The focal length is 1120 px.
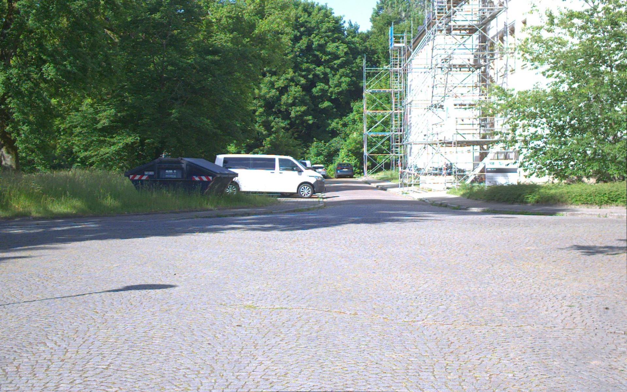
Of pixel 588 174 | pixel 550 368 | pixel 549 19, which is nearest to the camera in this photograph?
pixel 550 368

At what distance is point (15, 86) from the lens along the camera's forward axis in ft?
165

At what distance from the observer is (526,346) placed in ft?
29.9

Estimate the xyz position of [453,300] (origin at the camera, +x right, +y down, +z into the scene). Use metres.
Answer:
(1.50, 1.14, 11.77)

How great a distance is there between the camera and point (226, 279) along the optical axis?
1399 cm

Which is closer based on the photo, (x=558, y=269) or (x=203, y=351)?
(x=203, y=351)

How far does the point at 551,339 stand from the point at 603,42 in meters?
30.6

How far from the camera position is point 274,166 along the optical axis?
50.8m

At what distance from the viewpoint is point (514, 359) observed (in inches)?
331

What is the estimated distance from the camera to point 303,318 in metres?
10.4

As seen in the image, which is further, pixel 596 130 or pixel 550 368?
pixel 596 130

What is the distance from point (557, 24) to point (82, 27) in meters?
24.7

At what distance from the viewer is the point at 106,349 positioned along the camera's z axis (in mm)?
8958

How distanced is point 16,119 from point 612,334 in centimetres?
4747

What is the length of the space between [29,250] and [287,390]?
41.6ft

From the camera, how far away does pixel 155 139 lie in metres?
69.3

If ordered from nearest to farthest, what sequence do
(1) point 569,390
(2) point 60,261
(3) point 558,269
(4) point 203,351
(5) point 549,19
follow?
(1) point 569,390 < (4) point 203,351 < (3) point 558,269 < (2) point 60,261 < (5) point 549,19

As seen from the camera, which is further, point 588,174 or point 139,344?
point 588,174

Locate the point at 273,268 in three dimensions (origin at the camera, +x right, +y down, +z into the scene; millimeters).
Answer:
(-518, 1035, 15246)

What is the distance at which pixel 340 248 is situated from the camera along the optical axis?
18.6 metres

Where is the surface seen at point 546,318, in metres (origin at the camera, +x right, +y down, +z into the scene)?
(2.23, 1.20, 10.63)

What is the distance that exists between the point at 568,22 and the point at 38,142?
24355mm

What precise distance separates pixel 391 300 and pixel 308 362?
141 inches
